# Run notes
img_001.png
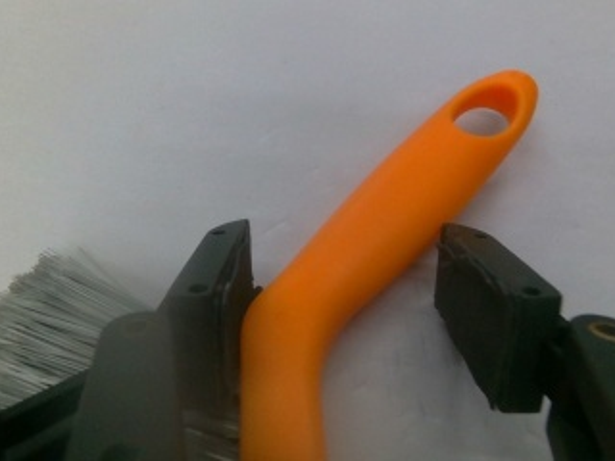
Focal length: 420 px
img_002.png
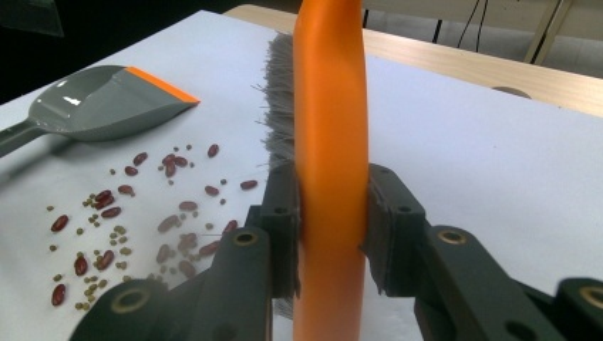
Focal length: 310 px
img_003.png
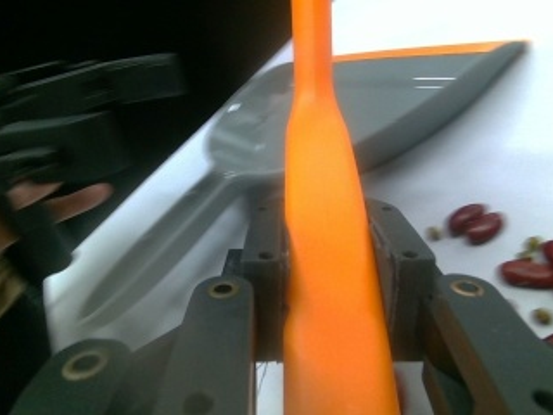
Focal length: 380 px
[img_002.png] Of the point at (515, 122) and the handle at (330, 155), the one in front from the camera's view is the handle at (330, 155).
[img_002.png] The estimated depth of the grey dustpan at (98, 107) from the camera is 40 cm.
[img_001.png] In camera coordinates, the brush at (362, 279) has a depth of 10 cm.
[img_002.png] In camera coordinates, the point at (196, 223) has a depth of 25 cm.
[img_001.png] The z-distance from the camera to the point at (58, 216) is 12 cm.
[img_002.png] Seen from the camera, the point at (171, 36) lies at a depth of 53 cm.
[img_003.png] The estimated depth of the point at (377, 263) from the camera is 8 cm.
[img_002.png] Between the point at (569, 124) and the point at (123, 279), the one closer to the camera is the point at (123, 279).
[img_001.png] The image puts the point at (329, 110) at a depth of 14 cm.
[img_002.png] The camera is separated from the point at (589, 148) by 25 cm.
